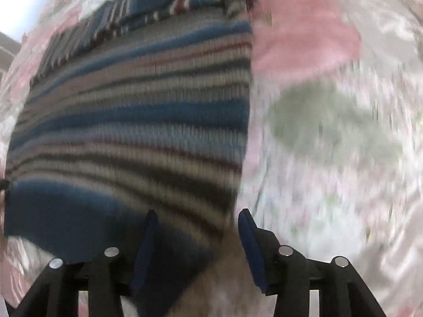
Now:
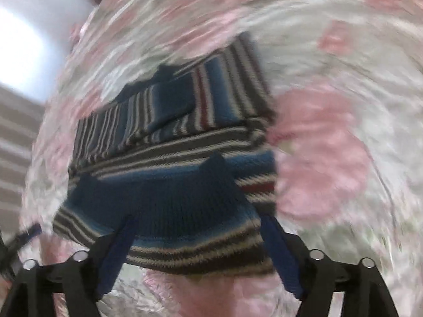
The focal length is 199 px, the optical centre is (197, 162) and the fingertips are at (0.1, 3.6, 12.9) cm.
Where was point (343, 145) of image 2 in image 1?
[329, 24]
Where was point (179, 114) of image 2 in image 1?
[154, 9]
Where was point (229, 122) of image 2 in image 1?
[205, 3]
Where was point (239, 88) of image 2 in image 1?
out of view
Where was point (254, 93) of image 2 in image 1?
out of view
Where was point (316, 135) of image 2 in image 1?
[299, 16]
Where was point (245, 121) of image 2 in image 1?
[222, 2]
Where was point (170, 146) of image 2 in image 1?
[139, 32]
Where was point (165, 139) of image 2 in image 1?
[134, 28]
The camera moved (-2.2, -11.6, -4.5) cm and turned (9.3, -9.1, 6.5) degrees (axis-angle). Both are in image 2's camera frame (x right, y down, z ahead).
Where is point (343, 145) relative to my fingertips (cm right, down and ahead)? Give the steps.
Same point in image 1: (329, 24)
Lens distortion: too large to triangulate
Depth by eye ≈ 17.6 cm
Right of the camera ≈ 16.2 cm
Down from the camera ≈ -1.9 cm
From the fingertips = (right, down, depth) - fingertips = (16.2, -1.9, 17.6) - (0.1, 3.6, 12.9) = (16.1, -5.5, 4.7) cm
Would closing now pinch that exact spot? no
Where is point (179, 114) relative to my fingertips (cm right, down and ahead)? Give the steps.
Same point in image 1: (154, 9)
Lens distortion: too large to triangulate
Depth by eye ≈ 33.9 cm
Right of the camera ≈ -3.2 cm
Down from the camera ≈ -8.4 cm
From the fingertips = (right, down, depth) - fingertips = (-3.2, -8.4, 33.9) - (0.1, 3.6, 12.9) = (-3.3, -12.0, 21.0) cm
Would closing now pinch that exact spot? no
